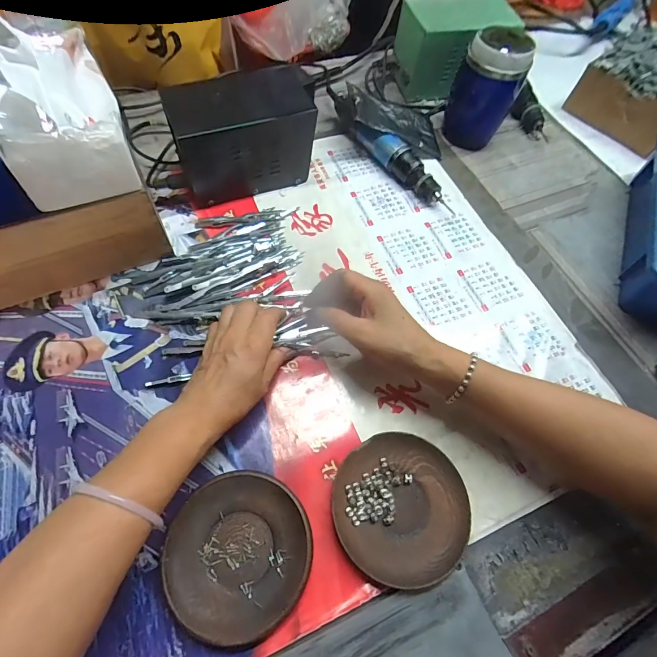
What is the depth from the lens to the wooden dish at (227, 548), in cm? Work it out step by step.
Edges: (236, 471), (236, 647)
True size parallel to the image plane ≈ 14.2 cm
Size in pixels = 647 - 471 = 176 px
Focal length ≈ 370 px
Distance = focal length * true size / size in pixels = 370 * 14.2 / 176 = 29.9 cm
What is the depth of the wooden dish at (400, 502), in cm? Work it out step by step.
Edges: (400, 432), (401, 590)
True size parallel to the image plane ≈ 13.7 cm
Size in pixels = sqrt((401 - 400)^2 + (590 - 432)^2) = 158 px
Distance = focal length * true size / size in pixels = 370 * 13.7 / 158 = 32.1 cm
